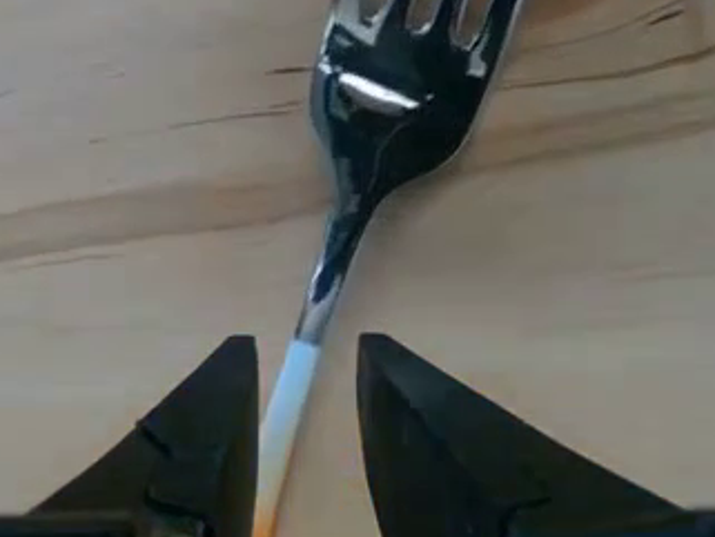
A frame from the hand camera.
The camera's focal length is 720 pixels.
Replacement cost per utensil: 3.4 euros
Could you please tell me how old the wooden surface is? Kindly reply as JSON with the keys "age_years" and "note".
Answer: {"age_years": null, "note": "The age of the wooden surface can't be told from the photo."}
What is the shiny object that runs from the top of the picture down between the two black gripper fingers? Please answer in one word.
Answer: Fork
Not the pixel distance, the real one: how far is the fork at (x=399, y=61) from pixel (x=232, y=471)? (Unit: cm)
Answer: Roughly 6.8 cm
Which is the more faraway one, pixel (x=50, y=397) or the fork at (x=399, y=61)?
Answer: Pixel (x=50, y=397)
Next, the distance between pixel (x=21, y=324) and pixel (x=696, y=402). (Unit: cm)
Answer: Roughly 13.6 cm
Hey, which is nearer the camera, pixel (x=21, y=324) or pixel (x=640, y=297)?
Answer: Pixel (x=640, y=297)
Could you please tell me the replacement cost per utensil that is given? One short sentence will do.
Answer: The replacement cost per utensil is 3.4 euros.
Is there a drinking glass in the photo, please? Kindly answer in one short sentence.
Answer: No, there is no drinking glass in the photo.
